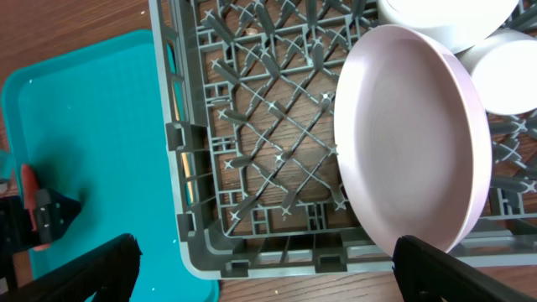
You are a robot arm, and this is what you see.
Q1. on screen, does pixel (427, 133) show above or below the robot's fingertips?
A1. above

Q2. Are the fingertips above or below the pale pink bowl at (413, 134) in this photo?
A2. below

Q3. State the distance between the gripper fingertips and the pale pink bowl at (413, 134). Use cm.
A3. 17.5

